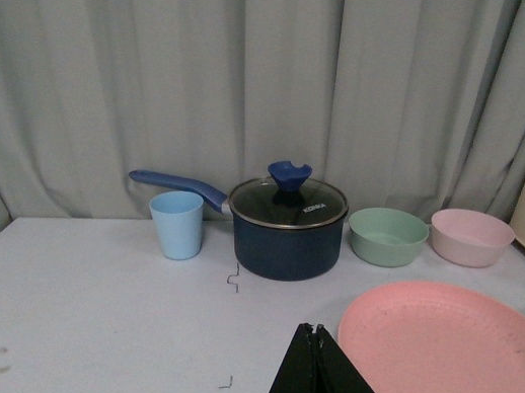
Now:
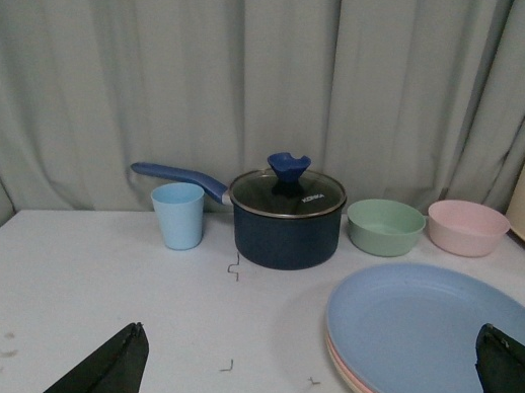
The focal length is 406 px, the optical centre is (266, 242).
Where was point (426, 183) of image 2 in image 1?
[428, 192]
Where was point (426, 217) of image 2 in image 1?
[429, 226]
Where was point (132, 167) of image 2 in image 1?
[130, 175]
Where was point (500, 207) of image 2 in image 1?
[503, 215]
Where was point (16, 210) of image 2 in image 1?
[12, 218]
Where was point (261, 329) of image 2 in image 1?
[262, 343]
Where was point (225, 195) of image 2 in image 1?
[225, 205]
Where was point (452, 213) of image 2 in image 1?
[456, 222]
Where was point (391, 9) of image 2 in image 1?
[394, 16]
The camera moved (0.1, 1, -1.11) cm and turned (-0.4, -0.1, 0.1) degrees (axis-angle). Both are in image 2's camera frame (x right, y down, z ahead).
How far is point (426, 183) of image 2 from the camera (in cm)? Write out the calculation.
In image 1: (428, 192)
Lens distortion: small
Without the rotation = (428, 192) rotated by (0.4, 0.1, -0.1) degrees = (429, 189)
Parallax in y = 189 − 183 = 6 px, too small to triangulate
Estimated depth ≈ 68.5 cm
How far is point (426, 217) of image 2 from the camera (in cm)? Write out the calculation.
In image 1: (429, 226)
Lens distortion: small
Without the rotation = (429, 226) rotated by (0.4, 0.1, -0.1) degrees = (430, 223)
Parallax in y = 223 − 217 = 6 px, too small to triangulate
Estimated depth ≈ 70.6 cm
